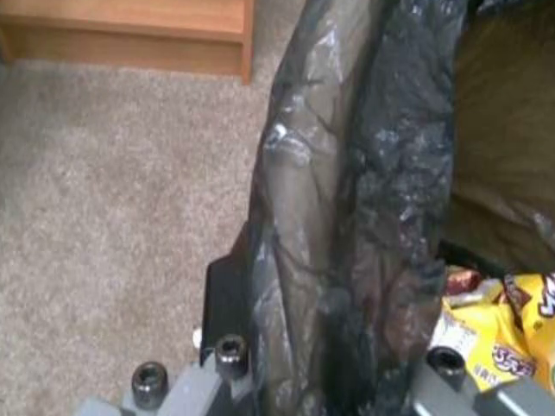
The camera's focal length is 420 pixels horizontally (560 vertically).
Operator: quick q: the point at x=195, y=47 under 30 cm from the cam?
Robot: no
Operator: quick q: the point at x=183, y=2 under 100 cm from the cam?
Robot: yes
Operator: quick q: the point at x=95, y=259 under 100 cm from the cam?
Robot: yes
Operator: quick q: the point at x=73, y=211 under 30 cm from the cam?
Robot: no
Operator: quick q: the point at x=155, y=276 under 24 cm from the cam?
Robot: no
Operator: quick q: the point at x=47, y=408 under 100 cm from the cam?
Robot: yes
